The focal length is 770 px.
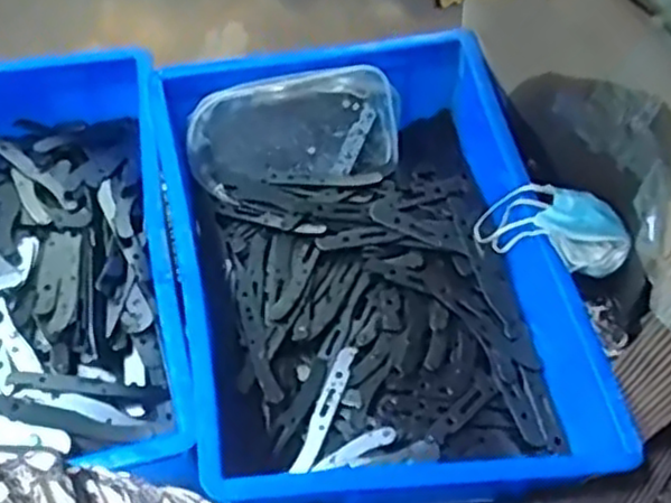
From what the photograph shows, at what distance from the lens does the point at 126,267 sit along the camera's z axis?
64.5 centimetres

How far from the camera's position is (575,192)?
1.988 ft

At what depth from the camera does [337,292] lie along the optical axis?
2.215 ft

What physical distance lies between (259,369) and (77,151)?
0.899ft

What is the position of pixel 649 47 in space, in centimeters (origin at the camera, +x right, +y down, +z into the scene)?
(19.3, -12.5, 48.1)

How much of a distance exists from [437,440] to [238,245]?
0.797 ft

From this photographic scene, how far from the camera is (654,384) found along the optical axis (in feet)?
1.736

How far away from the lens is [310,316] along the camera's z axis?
65.7 cm

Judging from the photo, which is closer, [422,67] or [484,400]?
[484,400]

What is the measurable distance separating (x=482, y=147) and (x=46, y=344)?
0.429 meters

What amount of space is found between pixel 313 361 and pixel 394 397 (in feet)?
0.244

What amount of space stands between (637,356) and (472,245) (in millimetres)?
190

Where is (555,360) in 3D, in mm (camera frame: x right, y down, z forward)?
(176, 87, 621)

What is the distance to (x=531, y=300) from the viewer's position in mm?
652

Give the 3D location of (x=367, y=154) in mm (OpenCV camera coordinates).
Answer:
(30, -91, 725)

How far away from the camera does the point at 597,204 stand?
603 millimetres

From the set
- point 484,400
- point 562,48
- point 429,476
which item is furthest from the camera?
point 484,400

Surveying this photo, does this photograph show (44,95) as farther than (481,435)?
Yes

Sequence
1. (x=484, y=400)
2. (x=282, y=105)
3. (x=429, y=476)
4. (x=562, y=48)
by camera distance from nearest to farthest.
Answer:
(x=429, y=476) → (x=562, y=48) → (x=484, y=400) → (x=282, y=105)

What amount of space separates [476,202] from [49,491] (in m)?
0.513

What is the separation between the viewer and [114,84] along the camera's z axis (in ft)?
2.497

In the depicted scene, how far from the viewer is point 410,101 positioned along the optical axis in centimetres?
78.4
